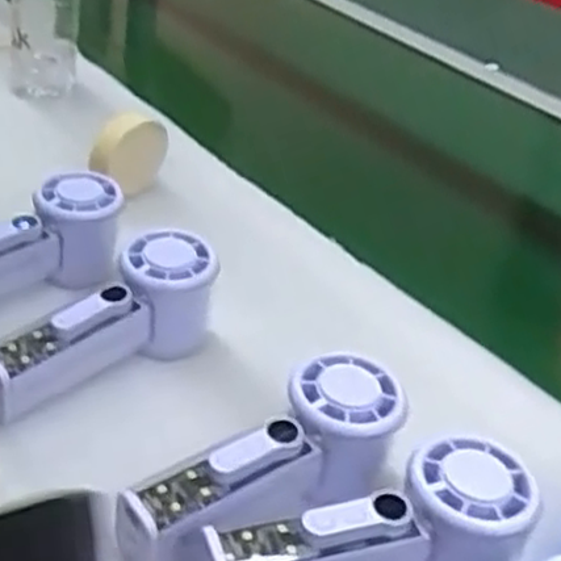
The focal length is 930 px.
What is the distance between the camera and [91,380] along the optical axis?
0.524m

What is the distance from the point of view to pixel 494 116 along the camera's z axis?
1142mm

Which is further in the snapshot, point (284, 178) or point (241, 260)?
point (284, 178)

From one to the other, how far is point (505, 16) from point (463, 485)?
1.090 meters

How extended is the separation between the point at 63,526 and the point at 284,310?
0.341 m

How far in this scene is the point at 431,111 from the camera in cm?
116.5

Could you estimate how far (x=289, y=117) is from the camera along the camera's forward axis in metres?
1.155

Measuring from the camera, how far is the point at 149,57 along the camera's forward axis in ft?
4.053

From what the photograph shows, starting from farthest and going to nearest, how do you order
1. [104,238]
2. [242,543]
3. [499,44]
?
[499,44], [104,238], [242,543]

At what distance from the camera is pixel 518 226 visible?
2.944 ft

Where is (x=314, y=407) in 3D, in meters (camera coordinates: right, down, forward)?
(0.016, 0.061, 0.460)

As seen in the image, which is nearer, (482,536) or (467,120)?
(482,536)

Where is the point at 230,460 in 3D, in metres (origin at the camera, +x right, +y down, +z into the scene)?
(-0.023, 0.082, 0.438)

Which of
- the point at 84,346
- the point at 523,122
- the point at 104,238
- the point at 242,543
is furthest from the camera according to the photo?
the point at 523,122

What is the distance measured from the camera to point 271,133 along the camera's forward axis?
46.25 inches

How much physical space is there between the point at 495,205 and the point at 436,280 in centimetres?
10.4

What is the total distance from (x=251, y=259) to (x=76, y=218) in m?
0.153

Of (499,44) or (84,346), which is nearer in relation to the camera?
(84,346)

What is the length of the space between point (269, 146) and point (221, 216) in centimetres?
46.4

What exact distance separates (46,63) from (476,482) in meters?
0.574

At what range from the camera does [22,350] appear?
48.8 cm

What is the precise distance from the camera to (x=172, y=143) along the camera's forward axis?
0.784 m

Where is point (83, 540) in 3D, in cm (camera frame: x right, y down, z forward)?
(-6.4, 8.4, 30.7)
